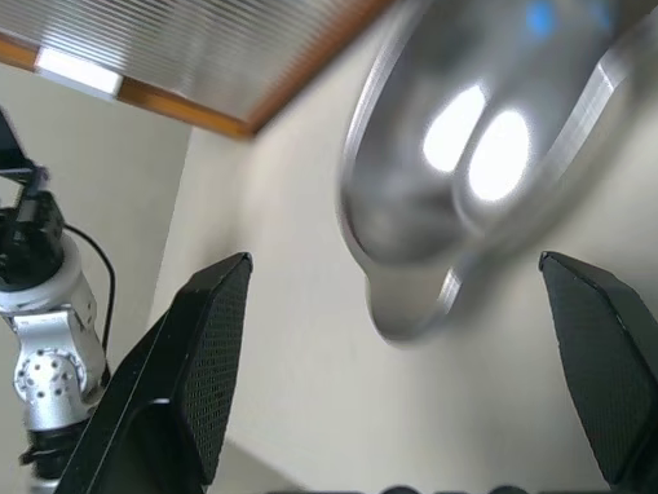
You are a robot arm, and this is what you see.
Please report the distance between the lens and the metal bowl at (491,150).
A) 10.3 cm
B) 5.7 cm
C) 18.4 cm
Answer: C
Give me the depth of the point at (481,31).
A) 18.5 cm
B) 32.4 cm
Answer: A
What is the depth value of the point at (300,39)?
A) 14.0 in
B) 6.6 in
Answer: A
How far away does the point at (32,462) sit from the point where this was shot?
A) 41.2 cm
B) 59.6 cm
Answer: A
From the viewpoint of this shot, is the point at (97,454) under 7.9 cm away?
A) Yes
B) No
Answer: A
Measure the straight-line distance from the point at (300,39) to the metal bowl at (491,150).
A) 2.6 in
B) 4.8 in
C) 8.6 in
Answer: C
